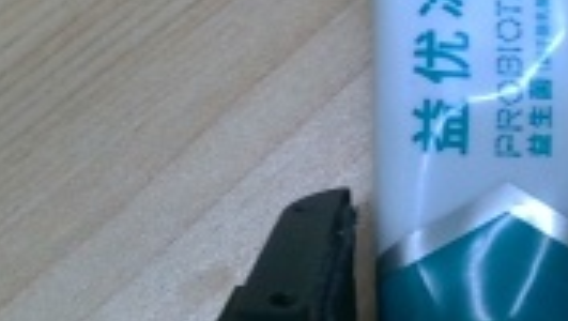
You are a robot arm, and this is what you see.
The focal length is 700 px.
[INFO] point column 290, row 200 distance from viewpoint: 4.6 inches
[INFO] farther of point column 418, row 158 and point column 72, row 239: point column 72, row 239
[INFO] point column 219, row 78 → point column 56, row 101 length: 1.1 inches
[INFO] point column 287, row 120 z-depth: 4.7 inches
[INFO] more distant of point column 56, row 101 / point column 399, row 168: point column 56, row 101
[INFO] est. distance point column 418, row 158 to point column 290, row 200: 1.5 inches
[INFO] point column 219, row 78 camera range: 4.8 inches
